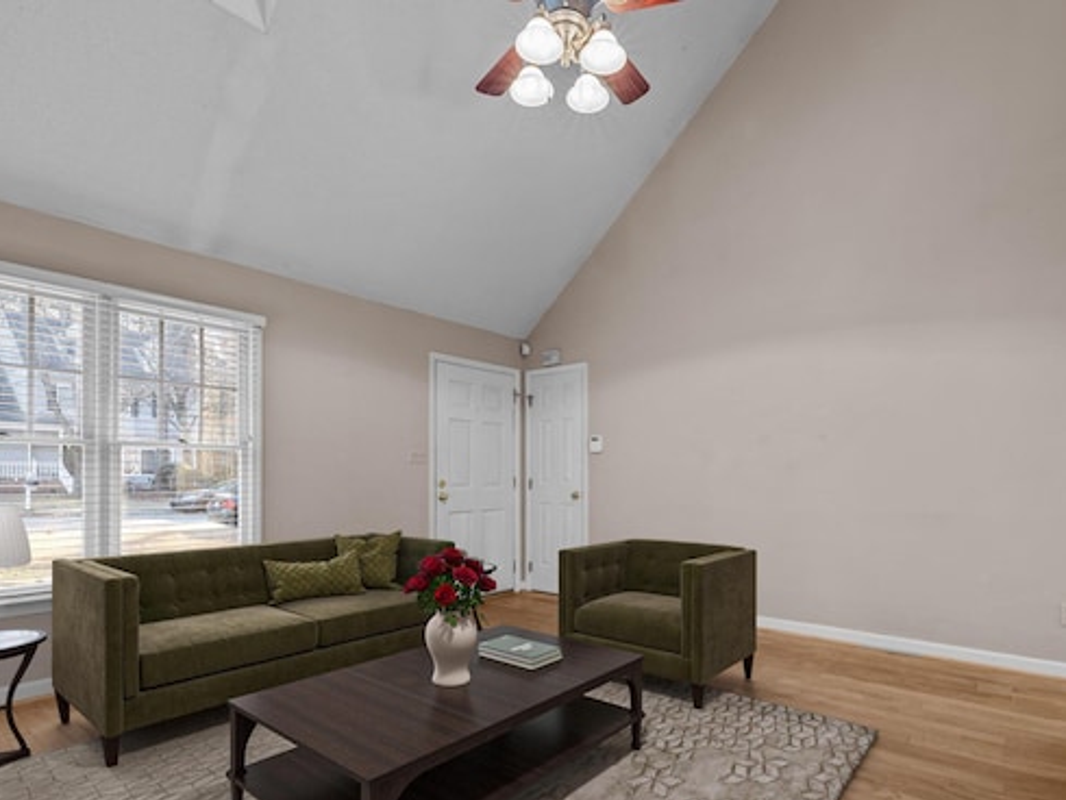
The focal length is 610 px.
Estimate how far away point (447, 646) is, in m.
2.297
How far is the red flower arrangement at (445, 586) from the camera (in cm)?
228.1
